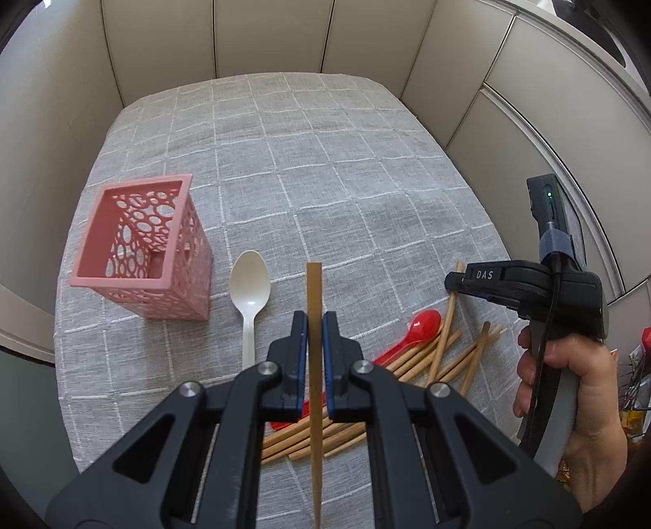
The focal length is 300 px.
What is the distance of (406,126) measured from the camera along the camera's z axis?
383 mm

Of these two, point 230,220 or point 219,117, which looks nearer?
point 230,220

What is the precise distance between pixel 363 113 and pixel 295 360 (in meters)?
0.426

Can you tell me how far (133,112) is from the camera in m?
0.329

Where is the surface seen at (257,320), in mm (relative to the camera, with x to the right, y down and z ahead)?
(-47, 54, 201)

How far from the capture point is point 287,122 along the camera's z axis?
338mm

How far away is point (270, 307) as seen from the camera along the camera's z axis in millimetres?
208

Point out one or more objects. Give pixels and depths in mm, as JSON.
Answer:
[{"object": "pink basket", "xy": [138, 252], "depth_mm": 180}, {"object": "grey checked cloth", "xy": [326, 163], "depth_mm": 304}, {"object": "white spoon", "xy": [249, 285], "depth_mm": 204}, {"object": "red spoon", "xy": [423, 326], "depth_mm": 208}]

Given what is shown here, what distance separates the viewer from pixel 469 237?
278 mm

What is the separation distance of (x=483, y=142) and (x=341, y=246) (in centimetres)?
71.0

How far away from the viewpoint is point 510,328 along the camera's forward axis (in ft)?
0.748

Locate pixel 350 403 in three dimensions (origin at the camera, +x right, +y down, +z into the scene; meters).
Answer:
(0.010, 0.041, 0.060)

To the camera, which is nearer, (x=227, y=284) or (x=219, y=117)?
(x=227, y=284)

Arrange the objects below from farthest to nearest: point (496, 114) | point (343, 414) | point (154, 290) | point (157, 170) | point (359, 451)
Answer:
point (496, 114) > point (157, 170) > point (359, 451) > point (154, 290) > point (343, 414)

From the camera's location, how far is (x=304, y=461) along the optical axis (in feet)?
0.495

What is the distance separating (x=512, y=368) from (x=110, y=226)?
0.417 meters

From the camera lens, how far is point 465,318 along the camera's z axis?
228mm

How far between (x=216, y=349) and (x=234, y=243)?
0.100 metres
